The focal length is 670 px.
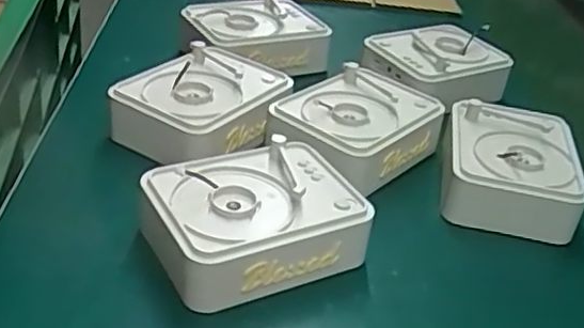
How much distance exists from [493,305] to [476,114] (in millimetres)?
169

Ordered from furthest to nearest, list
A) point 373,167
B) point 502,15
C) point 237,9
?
point 502,15 → point 237,9 → point 373,167

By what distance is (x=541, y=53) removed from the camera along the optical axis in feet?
2.971

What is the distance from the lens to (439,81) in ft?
1.949

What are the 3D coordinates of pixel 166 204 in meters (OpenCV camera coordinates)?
(-0.074, 0.024, 0.398)

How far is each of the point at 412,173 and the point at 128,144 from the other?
0.725ft

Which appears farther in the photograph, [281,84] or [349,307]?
[281,84]

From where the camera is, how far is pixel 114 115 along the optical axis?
0.513 m

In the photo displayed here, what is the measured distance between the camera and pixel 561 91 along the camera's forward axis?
0.775 metres

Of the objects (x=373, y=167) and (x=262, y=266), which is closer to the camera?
(x=262, y=266)

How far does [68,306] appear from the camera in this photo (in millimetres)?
384

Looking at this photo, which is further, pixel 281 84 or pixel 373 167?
pixel 281 84

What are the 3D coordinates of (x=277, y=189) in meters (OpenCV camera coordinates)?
(-0.009, 0.016, 0.422)

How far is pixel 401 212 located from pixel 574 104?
1.289ft

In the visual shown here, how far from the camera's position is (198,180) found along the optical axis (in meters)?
0.413

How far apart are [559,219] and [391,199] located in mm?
120

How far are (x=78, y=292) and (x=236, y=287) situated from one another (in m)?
0.094

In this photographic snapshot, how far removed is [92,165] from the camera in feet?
1.671

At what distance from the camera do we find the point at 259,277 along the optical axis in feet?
1.271

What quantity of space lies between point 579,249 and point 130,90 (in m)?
0.350

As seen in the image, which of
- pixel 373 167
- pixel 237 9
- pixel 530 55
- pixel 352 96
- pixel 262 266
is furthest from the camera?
pixel 530 55

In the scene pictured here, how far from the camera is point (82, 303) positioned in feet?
1.271

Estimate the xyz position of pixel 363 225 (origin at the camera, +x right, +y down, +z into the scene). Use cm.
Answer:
(4.4, 3.8, 41.3)
